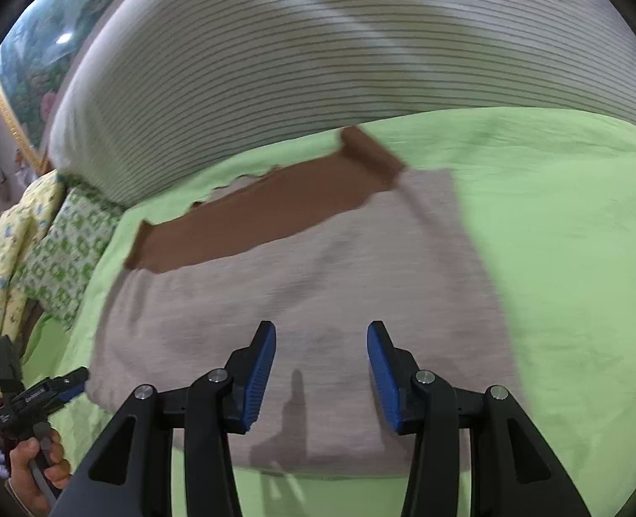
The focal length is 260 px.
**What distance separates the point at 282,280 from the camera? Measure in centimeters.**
~21.0 cm

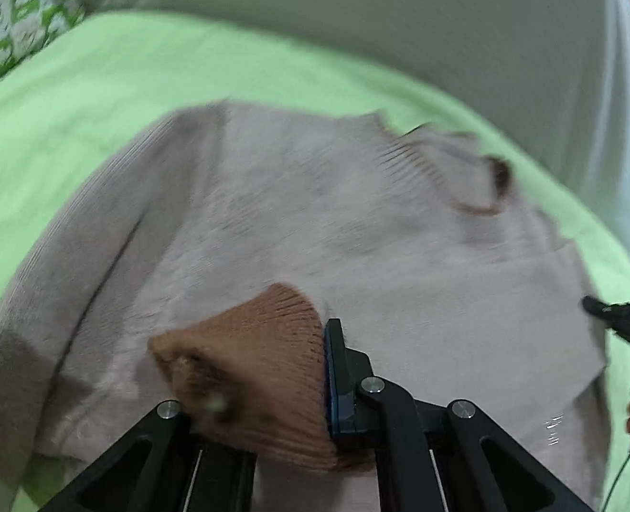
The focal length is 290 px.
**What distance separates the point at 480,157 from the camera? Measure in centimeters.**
~23.6 cm

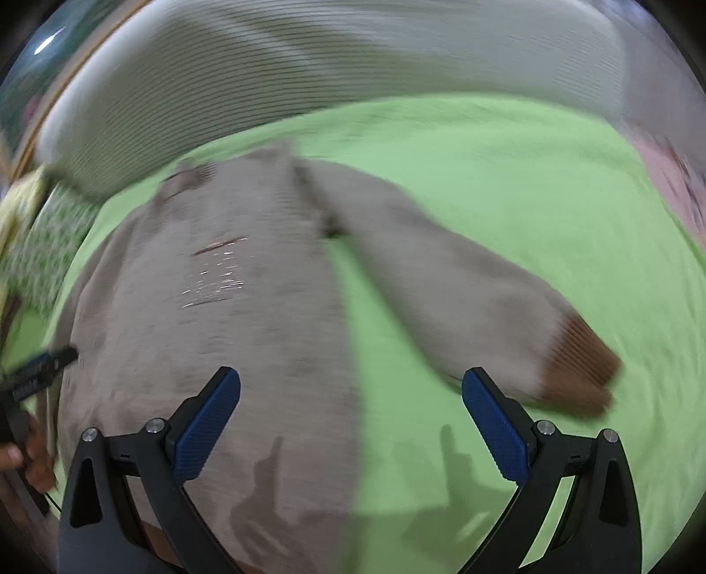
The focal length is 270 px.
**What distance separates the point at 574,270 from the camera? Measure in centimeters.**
~20.1 cm

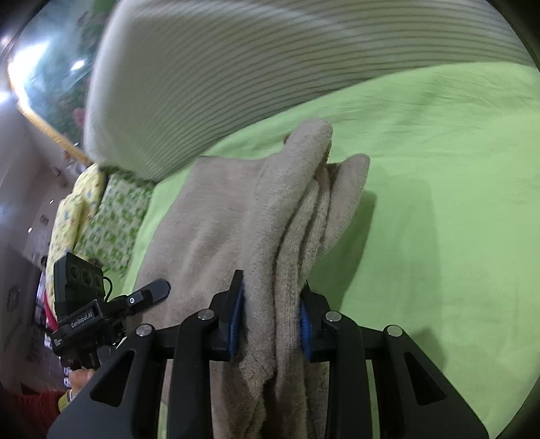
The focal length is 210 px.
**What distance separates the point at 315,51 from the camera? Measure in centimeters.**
~18.2 cm

